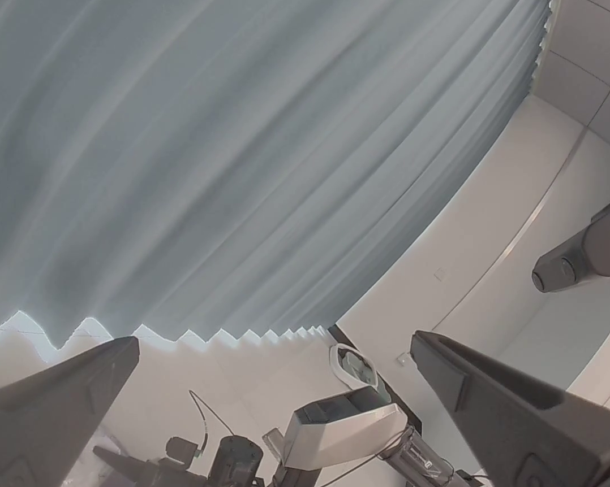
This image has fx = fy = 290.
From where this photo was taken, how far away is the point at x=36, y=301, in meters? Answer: 0.521 meters.
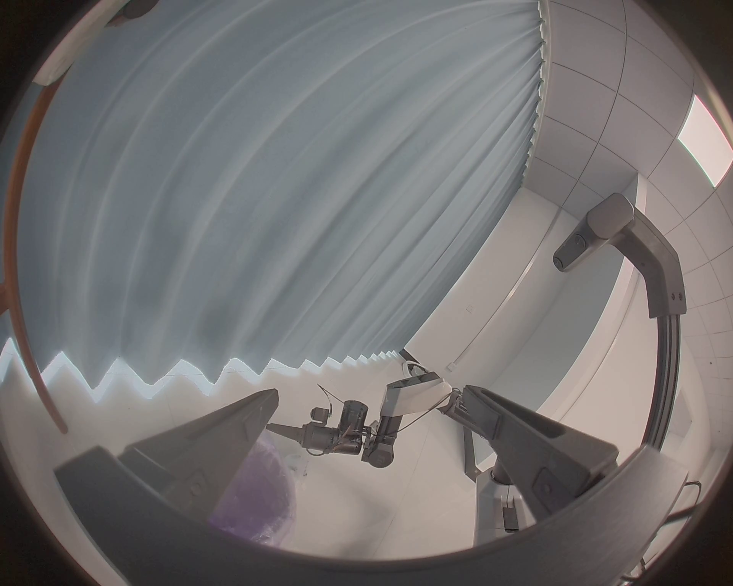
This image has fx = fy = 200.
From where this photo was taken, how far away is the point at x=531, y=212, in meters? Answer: 1.879 meters.
